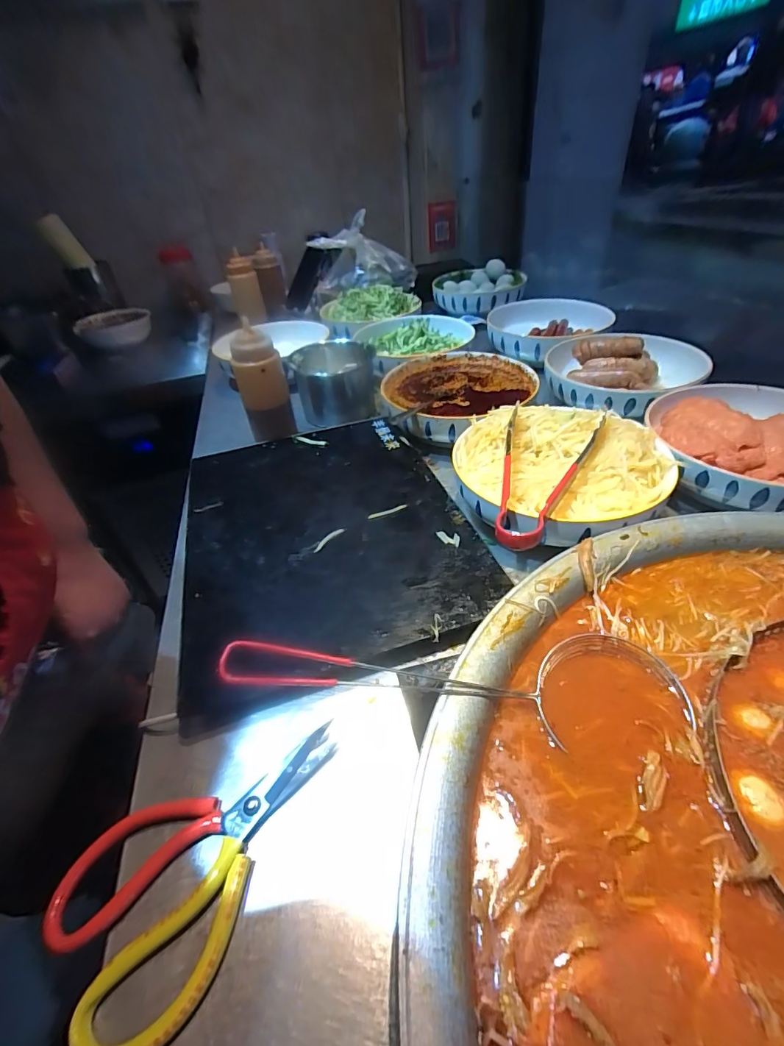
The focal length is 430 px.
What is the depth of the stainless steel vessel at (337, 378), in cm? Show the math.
Edges: (332, 340), (332, 427)
True size ≈ 14.2 cm
Apparent size = 427 - 340 = 87 px
Distance = focal length * true size / apparent size = 430 * 14.2 / 87 = 70.2 cm
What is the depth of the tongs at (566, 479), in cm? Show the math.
Edges: (515, 409), (498, 542)
True size ≈ 13.0 cm
Apparent size = sqrt((515 - 498)^2 + (542 - 409)^2) = 134 px
Distance = focal length * true size / apparent size = 430 * 13.0 / 134 = 41.7 cm
